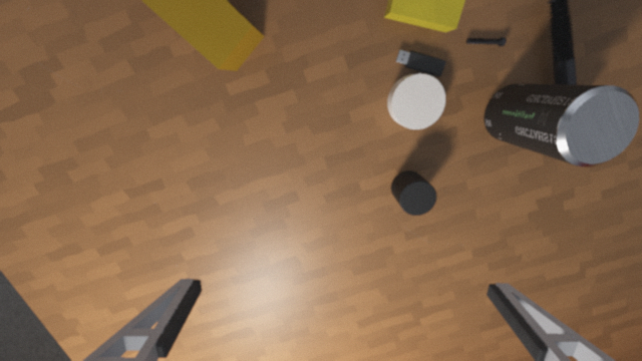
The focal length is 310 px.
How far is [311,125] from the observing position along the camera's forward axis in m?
0.363

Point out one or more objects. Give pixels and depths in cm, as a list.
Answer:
- block (426,13): 30.5 cm
- plug (421,62): 33.7 cm
- bolt (487,41): 33.3 cm
- can (564,120): 24.8 cm
- cylinder (413,193): 34.6 cm

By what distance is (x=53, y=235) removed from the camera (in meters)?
0.397

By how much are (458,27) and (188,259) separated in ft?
1.409

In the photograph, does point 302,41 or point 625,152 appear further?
point 625,152

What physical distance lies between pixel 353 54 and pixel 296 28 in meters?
0.067

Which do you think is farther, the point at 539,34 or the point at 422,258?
the point at 422,258

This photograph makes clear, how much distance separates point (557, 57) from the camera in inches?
13.02

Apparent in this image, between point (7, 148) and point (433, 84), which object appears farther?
point (7, 148)

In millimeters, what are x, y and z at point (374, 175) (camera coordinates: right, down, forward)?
(66, -6, 384)

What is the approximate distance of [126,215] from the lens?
15.41 inches

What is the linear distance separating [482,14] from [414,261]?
305 millimetres

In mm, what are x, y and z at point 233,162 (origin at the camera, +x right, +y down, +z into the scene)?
(-106, -21, 374)

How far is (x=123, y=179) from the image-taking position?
377mm

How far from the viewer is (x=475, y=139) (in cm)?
37.3

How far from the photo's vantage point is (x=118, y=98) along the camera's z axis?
1.141 feet

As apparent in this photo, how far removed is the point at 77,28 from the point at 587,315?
0.754 metres

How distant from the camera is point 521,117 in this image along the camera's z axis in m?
0.296
